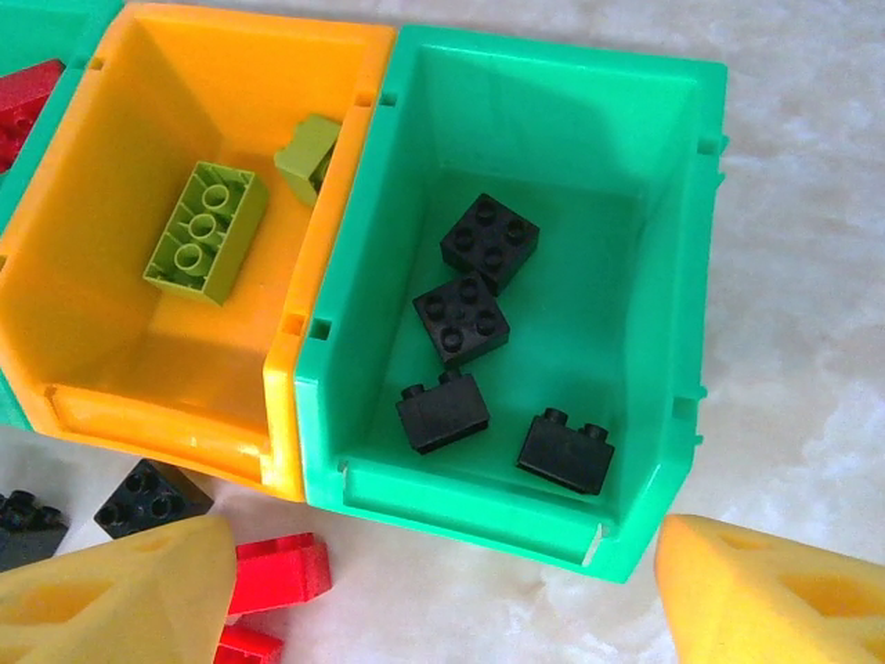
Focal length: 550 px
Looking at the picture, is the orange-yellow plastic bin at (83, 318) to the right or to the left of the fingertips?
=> left
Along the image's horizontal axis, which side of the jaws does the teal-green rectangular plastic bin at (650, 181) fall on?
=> right
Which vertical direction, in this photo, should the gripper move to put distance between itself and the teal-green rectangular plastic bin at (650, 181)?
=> down
